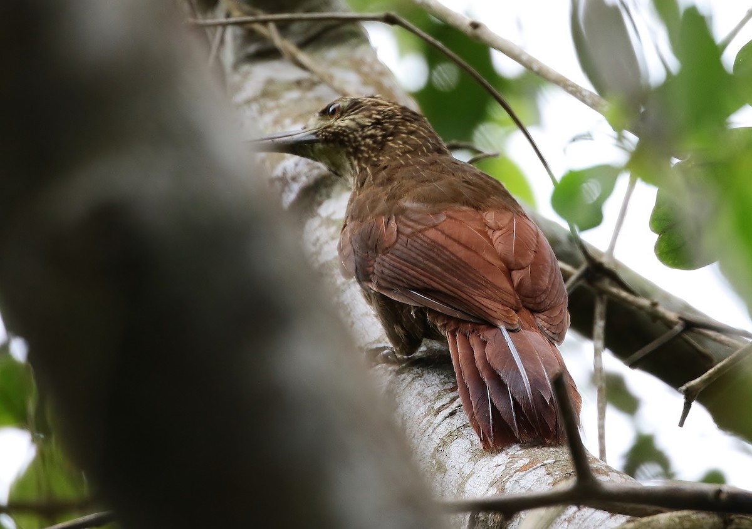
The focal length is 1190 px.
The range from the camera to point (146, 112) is 0.307 m.
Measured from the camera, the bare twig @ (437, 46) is 0.674 m away.
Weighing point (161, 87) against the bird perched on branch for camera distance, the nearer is point (161, 87).
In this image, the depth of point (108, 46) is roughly 0.306 m.
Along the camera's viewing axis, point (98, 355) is 0.299 m out.
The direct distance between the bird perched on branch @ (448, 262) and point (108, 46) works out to 0.277 m.
